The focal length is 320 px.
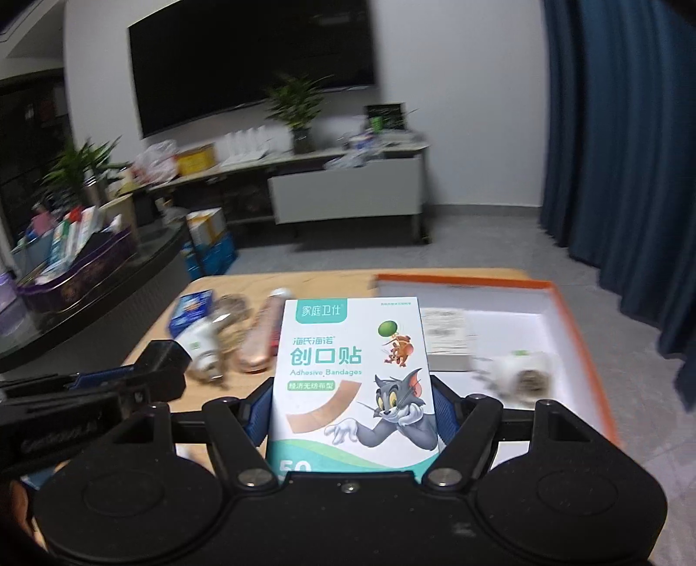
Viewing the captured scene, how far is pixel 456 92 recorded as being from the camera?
1.307 meters

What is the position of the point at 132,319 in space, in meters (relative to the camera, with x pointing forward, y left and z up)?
(0.549, 0.443, -0.029)

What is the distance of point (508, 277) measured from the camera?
1.508 feet

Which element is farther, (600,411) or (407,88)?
(407,88)

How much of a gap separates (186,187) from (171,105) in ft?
1.906

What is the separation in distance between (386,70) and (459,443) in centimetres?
171.8

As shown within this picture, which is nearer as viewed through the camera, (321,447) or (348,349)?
(321,447)

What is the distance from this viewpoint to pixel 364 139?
4.272 feet

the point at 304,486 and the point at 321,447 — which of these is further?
the point at 321,447

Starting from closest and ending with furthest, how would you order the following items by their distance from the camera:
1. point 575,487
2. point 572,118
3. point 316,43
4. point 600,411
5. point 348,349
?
point 575,487
point 348,349
point 600,411
point 572,118
point 316,43

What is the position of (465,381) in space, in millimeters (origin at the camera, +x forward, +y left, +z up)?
(303, -114, -76)

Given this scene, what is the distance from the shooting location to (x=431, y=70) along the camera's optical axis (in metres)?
1.258

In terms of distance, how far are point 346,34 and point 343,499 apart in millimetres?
1718

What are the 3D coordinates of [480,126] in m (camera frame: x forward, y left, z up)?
(1.394, -0.667, 0.923)

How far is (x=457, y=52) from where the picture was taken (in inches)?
45.94

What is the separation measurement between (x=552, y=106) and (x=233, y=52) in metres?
1.606

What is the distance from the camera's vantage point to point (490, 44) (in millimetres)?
1097

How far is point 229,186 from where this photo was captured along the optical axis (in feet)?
4.567

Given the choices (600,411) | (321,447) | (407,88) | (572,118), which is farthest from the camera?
(407,88)

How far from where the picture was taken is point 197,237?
4.000 feet

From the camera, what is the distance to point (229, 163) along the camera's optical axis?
4.802ft

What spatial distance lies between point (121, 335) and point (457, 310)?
605 millimetres

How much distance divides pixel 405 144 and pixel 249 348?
4.145 feet
